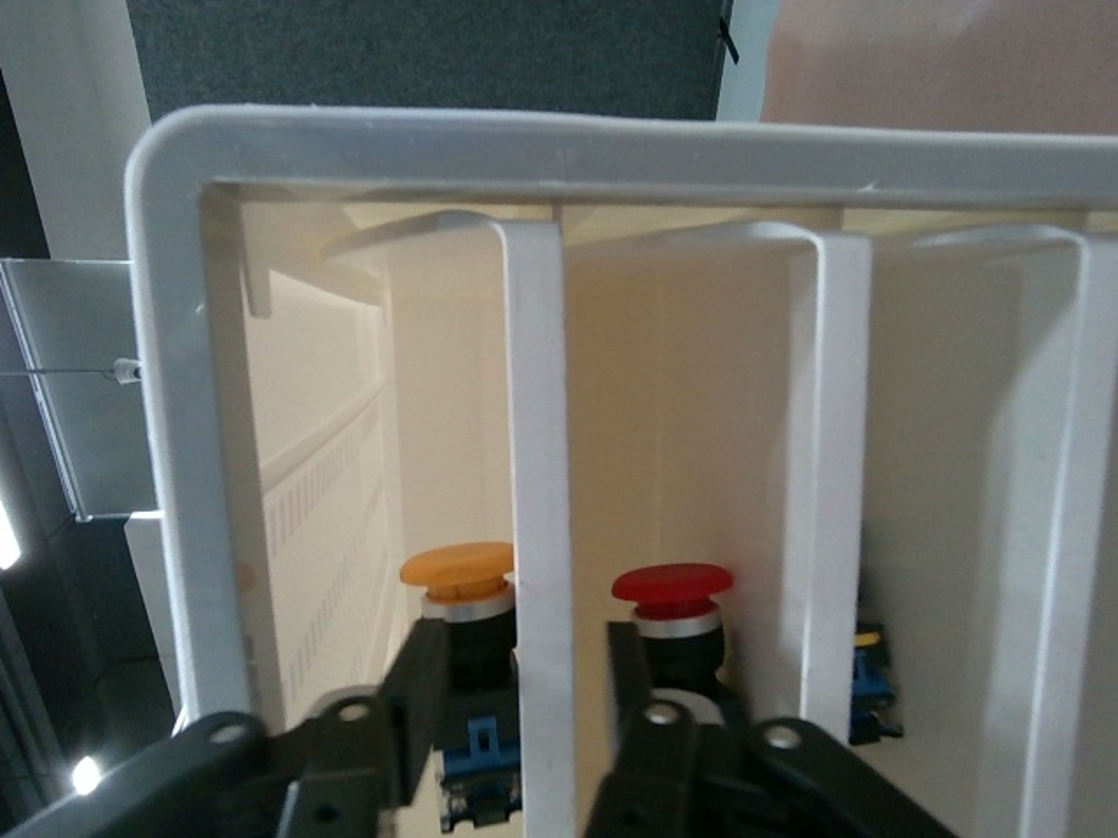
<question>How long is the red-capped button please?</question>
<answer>It's about 3.4 cm long.</answer>
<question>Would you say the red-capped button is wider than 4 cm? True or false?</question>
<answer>false</answer>
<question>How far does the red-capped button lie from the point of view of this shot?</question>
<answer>About 20.8 cm.</answer>
